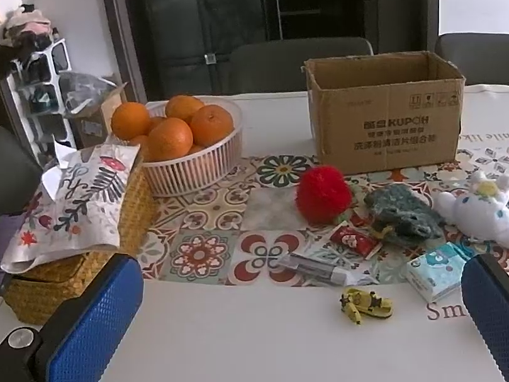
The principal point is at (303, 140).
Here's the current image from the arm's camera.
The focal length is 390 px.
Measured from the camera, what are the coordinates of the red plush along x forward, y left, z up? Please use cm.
[50.0, -2.6, -5.8]
